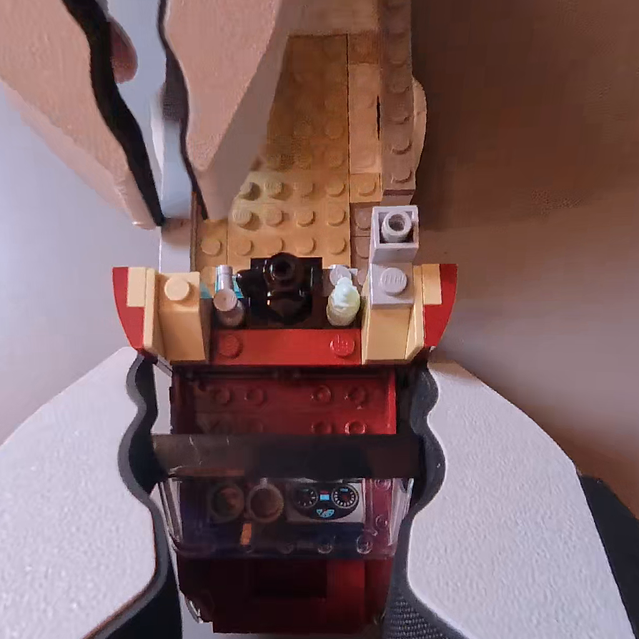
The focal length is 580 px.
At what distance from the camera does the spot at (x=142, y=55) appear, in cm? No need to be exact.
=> 19
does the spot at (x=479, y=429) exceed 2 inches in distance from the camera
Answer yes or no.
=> Yes
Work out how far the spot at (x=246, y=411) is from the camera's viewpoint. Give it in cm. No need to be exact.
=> 13
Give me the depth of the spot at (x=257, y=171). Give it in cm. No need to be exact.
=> 16
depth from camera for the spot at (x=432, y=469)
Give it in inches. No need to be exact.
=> 4
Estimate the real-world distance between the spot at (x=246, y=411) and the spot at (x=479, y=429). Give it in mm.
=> 52
